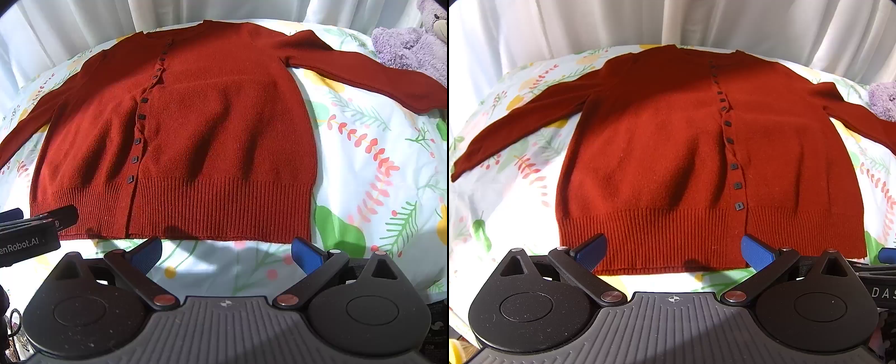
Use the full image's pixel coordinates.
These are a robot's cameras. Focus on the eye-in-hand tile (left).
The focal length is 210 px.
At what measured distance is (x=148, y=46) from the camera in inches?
14.41

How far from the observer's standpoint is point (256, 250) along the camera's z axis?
20.1cm

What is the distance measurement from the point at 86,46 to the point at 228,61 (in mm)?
498

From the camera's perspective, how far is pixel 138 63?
34.1 centimetres

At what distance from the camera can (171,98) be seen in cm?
27.4

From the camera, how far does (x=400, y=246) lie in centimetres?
17.1

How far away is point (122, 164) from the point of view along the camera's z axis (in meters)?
0.246

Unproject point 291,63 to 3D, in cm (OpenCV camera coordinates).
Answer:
(11.3, -21.7, 29.9)

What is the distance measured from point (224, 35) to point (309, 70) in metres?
0.202

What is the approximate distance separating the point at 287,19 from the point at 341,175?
524mm

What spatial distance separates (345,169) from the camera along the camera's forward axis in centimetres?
22.4

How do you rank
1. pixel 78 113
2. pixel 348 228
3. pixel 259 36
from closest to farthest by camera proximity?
pixel 348 228 → pixel 78 113 → pixel 259 36

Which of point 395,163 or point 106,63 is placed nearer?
point 395,163

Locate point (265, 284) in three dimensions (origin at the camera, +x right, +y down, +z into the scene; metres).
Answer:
(0.040, 0.093, 0.188)

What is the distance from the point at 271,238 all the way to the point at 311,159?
10.4cm

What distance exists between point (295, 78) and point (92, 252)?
1.271 ft

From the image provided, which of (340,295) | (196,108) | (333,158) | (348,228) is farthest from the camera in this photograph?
(196,108)

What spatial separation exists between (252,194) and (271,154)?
5.5 cm

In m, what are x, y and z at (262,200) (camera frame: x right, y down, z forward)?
(0.038, 0.010, 0.217)

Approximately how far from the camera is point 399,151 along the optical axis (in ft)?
0.734

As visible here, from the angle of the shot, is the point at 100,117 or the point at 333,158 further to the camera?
the point at 100,117

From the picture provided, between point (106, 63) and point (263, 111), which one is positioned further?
point (106, 63)

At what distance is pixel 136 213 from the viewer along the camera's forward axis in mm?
220
